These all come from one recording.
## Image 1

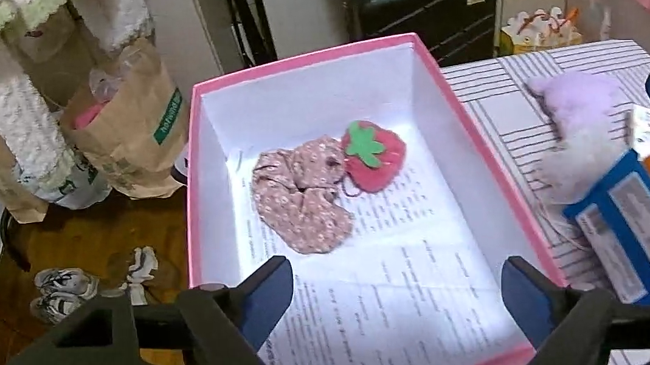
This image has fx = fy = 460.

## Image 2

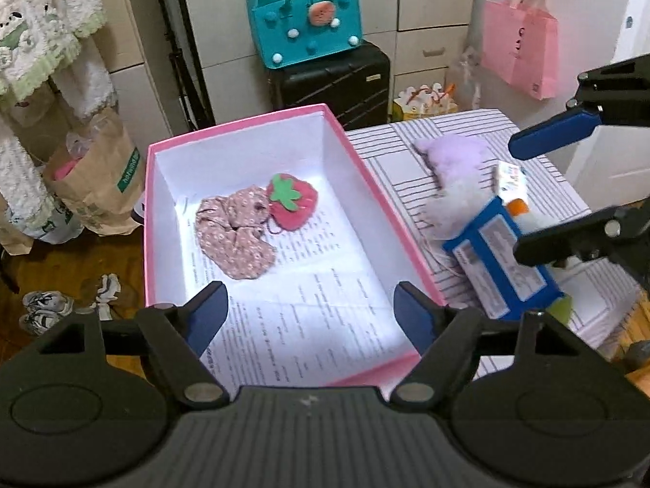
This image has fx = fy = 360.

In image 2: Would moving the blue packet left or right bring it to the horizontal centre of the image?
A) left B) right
A
